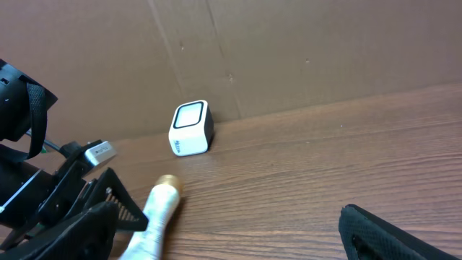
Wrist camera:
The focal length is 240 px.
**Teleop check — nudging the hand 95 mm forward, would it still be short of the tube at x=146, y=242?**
Yes

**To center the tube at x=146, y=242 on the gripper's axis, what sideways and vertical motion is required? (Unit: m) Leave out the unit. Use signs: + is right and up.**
(-0.104, -0.180)

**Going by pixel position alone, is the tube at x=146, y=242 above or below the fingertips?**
Below

